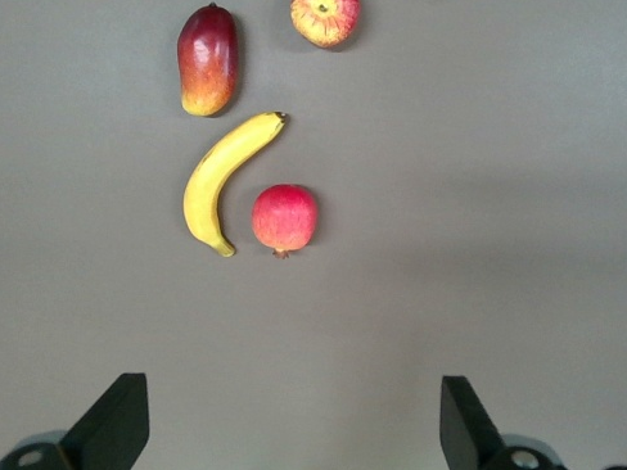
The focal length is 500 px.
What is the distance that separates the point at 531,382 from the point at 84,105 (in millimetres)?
675

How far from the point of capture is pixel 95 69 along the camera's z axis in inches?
23.82

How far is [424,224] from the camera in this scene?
61.8cm

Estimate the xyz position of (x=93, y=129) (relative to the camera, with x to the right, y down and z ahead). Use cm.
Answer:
(-27.6, -13.3, 62.3)

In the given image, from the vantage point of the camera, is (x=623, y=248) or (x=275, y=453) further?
(x=275, y=453)

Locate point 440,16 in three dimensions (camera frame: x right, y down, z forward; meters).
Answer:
(0.146, -0.253, 0.559)

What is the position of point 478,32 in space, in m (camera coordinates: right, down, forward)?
(0.191, -0.234, 0.559)

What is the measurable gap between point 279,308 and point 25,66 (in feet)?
1.442

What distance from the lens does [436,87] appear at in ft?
1.896

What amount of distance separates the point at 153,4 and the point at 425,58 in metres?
0.329

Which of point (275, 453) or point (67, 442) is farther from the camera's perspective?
point (275, 453)

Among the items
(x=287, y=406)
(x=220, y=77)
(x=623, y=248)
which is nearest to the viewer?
(x=220, y=77)

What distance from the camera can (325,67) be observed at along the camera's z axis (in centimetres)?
58.3

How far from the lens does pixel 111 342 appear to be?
27.24 inches

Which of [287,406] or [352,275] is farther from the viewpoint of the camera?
[287,406]

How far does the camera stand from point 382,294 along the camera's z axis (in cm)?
64.5

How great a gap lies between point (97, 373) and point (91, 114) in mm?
353

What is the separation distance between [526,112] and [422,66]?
0.135m

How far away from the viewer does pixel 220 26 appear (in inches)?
21.00

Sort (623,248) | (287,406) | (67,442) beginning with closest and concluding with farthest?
(67,442)
(623,248)
(287,406)

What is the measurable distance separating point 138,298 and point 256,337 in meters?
0.166

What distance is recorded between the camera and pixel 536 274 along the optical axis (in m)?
0.621

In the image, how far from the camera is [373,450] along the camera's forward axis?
69.9 cm
